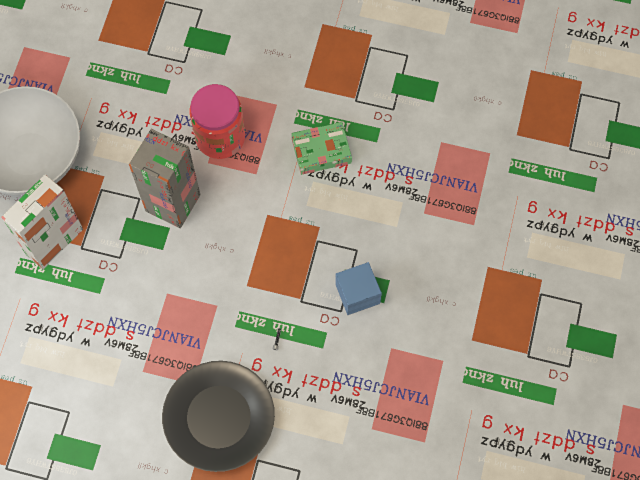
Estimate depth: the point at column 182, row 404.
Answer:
6.5ft
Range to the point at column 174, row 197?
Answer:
6.5ft
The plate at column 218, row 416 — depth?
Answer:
6.5ft
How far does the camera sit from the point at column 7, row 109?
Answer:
7.0ft
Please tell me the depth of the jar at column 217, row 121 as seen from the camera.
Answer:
6.6ft
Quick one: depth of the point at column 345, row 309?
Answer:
6.7ft
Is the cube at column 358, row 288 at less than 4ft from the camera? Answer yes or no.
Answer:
no
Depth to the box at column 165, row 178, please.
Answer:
6.3ft
